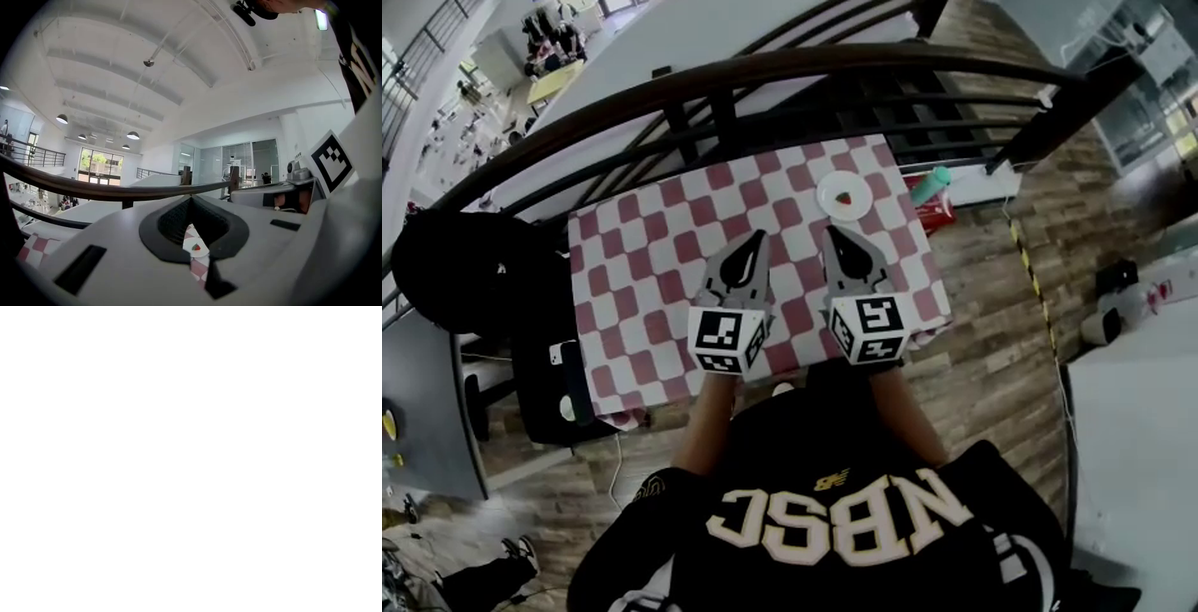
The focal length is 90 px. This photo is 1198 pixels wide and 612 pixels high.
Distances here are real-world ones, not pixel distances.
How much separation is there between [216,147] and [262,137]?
6.528 ft

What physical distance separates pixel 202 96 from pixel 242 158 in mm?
2686

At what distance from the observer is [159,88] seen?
2.688 meters

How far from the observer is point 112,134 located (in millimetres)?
4846

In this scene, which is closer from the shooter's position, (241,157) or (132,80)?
(132,80)

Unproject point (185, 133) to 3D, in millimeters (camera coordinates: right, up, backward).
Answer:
(-169, 567, -2746)

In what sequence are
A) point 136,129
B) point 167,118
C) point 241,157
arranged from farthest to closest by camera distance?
point 136,129
point 167,118
point 241,157

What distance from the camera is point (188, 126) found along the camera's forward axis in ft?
8.893

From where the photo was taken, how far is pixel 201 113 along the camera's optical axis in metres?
2.415

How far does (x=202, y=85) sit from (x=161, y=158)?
11.092 feet

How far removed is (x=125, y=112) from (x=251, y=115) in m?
5.003

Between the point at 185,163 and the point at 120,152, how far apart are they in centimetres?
489.1

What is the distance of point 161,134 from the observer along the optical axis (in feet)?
13.273

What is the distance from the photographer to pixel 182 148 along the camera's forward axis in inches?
162.63

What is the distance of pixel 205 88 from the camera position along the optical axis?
7.834ft

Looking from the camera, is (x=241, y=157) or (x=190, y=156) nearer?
(x=241, y=157)

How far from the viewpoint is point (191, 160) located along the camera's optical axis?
437.8 centimetres

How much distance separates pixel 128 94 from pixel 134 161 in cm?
465.2

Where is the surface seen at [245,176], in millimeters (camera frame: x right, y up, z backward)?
(2068, -902, -3001)

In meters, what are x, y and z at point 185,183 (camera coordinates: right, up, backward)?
(-0.155, -0.884, -2.460)

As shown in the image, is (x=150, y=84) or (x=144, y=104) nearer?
(x=150, y=84)

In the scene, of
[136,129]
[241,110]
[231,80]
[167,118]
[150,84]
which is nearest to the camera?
[241,110]

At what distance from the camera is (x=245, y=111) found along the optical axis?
1.522m
